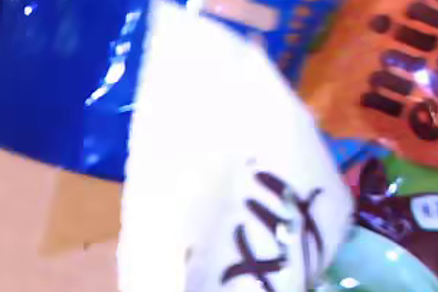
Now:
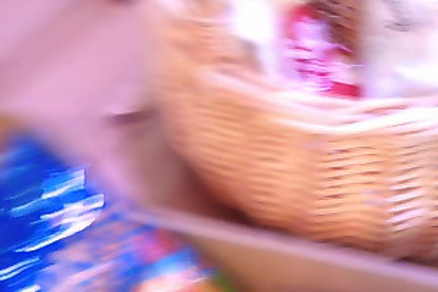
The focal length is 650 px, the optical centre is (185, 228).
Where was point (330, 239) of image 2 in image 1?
out of view
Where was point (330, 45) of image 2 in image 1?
out of view
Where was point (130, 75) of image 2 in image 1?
out of view
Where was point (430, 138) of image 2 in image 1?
out of view
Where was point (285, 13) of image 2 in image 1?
out of view
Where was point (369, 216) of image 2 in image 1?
out of view
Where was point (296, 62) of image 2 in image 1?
out of view
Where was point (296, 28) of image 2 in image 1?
out of view
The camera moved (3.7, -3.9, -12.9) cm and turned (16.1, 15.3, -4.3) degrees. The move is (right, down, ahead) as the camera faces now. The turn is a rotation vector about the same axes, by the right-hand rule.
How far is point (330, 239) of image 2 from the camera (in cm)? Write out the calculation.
Same point in image 1: out of view, so can't triangulate
Depth by eye ~ 31.6 cm
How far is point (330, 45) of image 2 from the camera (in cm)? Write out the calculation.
Same point in image 1: out of view, so can't triangulate
Depth by eye ~ 36.4 cm
